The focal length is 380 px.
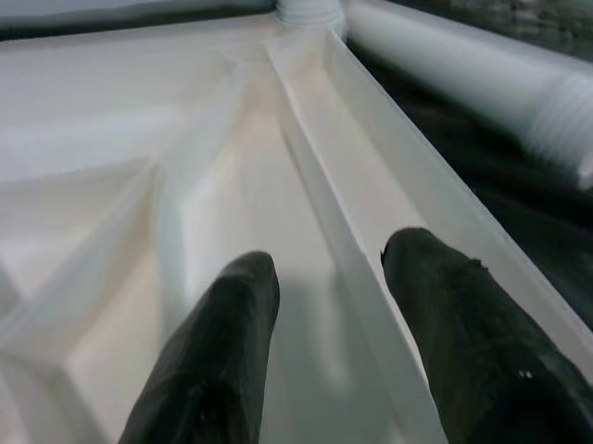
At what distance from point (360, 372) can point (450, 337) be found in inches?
2.62

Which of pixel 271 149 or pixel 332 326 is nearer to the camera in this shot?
pixel 332 326

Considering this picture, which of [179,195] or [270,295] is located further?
[179,195]

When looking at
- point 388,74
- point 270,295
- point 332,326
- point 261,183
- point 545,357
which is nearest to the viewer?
point 545,357

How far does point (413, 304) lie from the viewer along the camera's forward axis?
8.2 centimetres

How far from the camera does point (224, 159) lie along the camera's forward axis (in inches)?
8.07

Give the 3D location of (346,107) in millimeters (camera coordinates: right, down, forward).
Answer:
(26, -68, 219)

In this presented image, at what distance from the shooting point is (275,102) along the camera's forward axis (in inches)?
9.11

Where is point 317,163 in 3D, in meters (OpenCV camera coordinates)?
(0.007, -0.031, 0.186)

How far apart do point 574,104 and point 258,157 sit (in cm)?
15.6

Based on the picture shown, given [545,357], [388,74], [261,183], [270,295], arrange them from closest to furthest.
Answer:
[545,357]
[270,295]
[261,183]
[388,74]

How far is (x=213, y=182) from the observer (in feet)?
0.625

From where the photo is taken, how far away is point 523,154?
0.206 meters

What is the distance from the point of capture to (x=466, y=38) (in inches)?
9.42

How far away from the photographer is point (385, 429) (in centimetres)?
11.3

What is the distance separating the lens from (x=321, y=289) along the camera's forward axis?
146 mm

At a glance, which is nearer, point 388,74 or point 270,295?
point 270,295

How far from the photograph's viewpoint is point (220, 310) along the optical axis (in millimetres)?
69

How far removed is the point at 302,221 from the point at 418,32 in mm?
176

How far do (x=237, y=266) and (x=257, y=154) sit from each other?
0.424 ft

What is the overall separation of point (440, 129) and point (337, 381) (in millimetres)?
169

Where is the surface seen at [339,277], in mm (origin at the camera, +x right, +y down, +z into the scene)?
(14, 21, 148)

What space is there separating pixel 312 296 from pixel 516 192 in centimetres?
12.1
